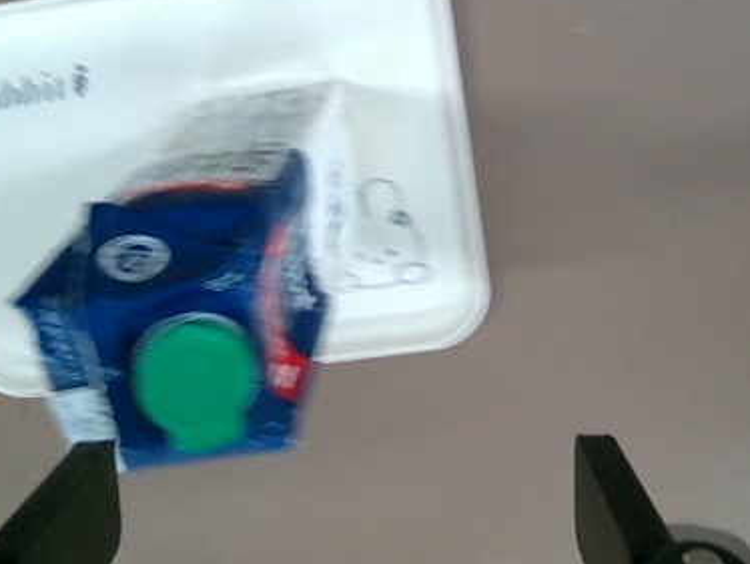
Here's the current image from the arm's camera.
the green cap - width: 0.034 m.
